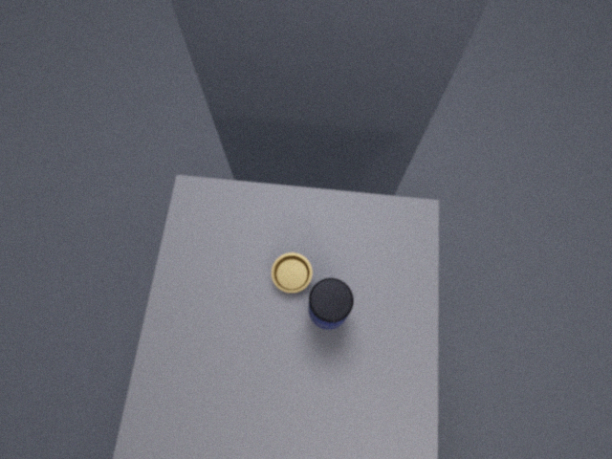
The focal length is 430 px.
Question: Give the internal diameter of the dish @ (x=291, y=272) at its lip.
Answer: Around 6.8 centimetres

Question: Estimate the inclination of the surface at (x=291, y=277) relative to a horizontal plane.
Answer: Around 0 degrees

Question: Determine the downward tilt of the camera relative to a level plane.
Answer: Around 71 degrees

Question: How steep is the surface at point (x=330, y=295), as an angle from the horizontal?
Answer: Around 0 degrees

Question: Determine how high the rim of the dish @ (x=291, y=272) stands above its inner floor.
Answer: Around 1.4 centimetres

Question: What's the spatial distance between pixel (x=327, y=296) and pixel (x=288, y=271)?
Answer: Around 14.4 centimetres

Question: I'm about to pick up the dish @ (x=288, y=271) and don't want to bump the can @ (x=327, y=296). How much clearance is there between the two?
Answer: Around 2.0 centimetres

